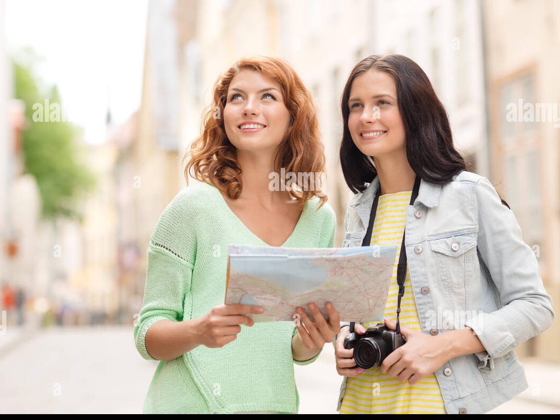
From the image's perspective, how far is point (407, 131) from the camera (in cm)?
251

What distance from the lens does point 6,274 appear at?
3681cm

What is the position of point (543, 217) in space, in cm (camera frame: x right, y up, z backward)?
(403, -11, -1328)

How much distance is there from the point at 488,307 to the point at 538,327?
0.16 metres

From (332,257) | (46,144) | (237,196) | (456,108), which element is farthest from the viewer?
(46,144)

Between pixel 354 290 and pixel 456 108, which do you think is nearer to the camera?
pixel 354 290

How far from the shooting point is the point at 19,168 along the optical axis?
135 ft

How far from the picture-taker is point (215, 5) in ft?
118

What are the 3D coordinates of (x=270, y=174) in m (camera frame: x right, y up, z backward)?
(-0.03, 0.11, -2.73)

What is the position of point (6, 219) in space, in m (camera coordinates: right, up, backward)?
(-10.65, -0.38, -34.16)

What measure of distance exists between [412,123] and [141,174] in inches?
2063

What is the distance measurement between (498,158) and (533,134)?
94 cm

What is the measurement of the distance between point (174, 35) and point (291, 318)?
4265 centimetres

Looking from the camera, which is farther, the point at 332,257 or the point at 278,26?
the point at 278,26

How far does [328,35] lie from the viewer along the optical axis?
21608 millimetres

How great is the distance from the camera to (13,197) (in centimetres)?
2594

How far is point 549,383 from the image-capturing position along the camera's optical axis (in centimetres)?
1026

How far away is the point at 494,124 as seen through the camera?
47.0 ft

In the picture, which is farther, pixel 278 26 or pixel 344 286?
pixel 278 26

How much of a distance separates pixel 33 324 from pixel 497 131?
25.2 meters

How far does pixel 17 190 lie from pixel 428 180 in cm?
2513

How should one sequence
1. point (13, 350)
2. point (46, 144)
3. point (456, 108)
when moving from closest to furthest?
1. point (456, 108)
2. point (13, 350)
3. point (46, 144)

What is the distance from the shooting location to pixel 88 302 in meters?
67.7
